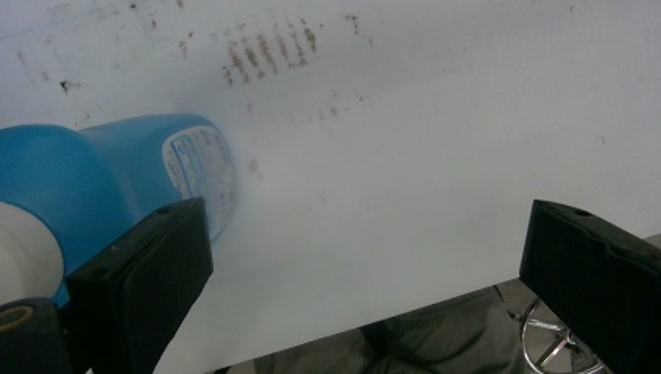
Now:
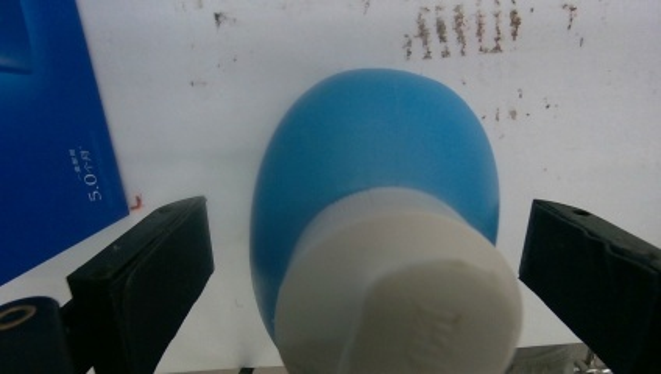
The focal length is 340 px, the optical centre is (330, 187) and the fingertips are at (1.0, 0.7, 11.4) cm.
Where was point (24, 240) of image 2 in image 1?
out of view
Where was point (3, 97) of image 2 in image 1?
out of view
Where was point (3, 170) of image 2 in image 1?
out of view
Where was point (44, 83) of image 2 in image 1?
out of view
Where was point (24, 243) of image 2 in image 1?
out of view
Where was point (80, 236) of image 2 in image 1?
out of view
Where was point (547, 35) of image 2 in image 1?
[341, 42]
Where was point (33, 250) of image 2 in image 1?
out of view
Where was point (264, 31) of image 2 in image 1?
[106, 89]
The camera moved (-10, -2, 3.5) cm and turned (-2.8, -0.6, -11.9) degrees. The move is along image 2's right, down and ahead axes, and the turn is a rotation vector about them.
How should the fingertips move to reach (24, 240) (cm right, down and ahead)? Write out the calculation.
In image 1: out of view, so can't triangulate
Estimated depth ~ 15.6 cm
Right of the camera ~ -14.2 cm
Down from the camera ~ 2.5 cm
Offset = (right, down, depth) - fingertips = (-14.2, 2.5, 15.6) - (1.0, 0.7, 11.4) = (-15.2, 1.8, 4.2) cm
Between the fingers? no
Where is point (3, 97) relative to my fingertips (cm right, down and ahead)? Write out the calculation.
In image 1: out of view, so can't triangulate
Estimated depth ~ 15.4 cm
Right of the camera = (x - centre x) * depth / focal length = (3 - 330) * 15.4 / 340 = -14.8 cm
Down from the camera = (y - centre y) * depth / focal length = (97 - 187) * 15.4 / 340 = -4.1 cm
Offset = (right, down, depth) - fingertips = (-14.8, -4.1, 15.4) - (1.0, 0.7, 11.4) = (-15.8, -4.8, 4.0) cm
Between the fingers? no
